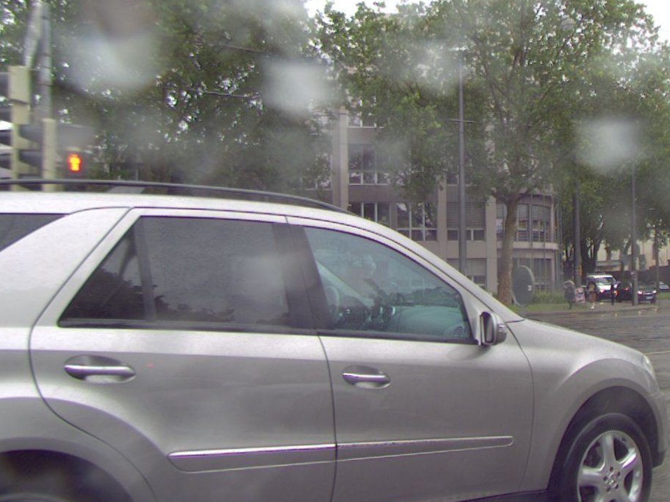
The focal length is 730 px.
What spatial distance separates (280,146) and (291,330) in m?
35.5

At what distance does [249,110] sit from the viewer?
1508 inches

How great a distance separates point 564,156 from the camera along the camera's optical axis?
134 ft

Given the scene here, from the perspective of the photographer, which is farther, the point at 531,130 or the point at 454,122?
the point at 531,130

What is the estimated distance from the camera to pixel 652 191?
76394 millimetres

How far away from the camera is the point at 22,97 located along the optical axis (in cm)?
891

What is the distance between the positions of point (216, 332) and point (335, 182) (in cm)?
5282

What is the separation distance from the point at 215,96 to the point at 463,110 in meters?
13.3

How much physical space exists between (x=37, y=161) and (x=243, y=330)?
6.37 meters

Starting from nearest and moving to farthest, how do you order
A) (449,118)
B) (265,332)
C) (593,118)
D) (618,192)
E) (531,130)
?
(265,332), (593,118), (449,118), (531,130), (618,192)

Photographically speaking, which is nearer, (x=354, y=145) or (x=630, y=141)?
(x=630, y=141)

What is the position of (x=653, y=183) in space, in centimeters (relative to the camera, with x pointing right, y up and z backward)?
(3305, 677, -7231)

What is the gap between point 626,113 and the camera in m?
37.9

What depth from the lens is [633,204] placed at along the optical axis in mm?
72089

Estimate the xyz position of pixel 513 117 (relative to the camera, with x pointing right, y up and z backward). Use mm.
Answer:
(9120, 6505, -36139)

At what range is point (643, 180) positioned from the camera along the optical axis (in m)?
70.9

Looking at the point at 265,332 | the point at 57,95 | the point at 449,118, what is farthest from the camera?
the point at 449,118

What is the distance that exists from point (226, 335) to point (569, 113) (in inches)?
1596

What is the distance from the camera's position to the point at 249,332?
296cm

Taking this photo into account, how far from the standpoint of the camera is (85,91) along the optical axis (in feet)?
82.3

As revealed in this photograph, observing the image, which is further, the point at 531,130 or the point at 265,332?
the point at 531,130

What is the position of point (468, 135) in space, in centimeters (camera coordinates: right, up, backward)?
(702, 582, -3750)

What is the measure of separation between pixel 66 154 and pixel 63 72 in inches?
656
